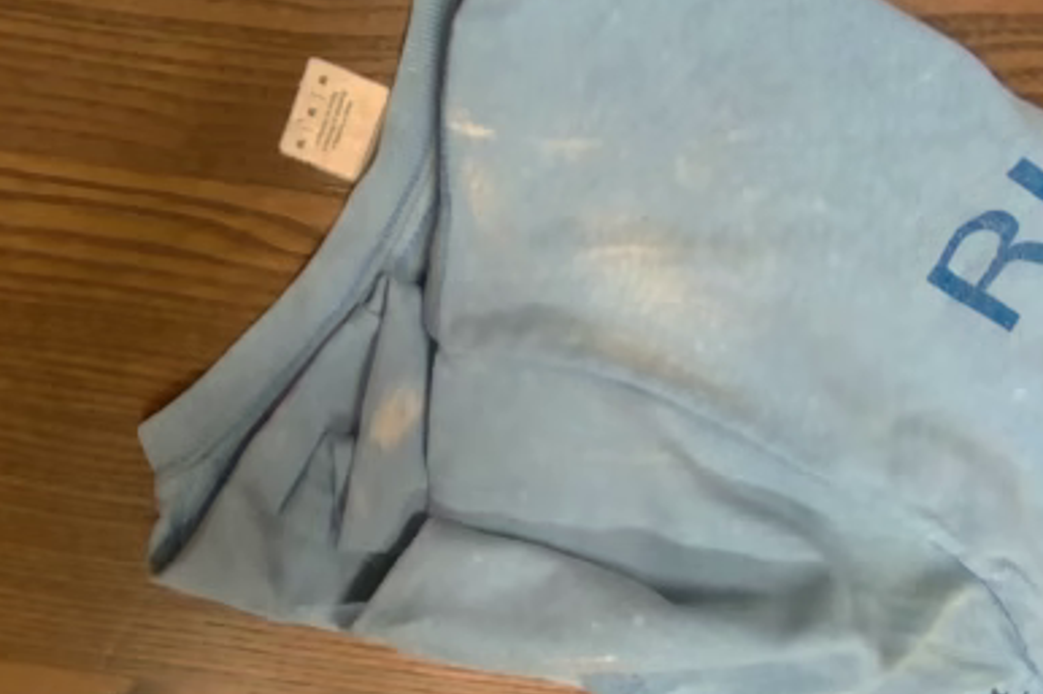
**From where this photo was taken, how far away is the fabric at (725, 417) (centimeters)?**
Around 26.5 cm.

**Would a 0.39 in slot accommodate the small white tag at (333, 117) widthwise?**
no

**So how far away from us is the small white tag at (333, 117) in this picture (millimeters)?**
It's roughly 240 mm from the lens.

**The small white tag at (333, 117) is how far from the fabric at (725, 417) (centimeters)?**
roughly 14.4 cm

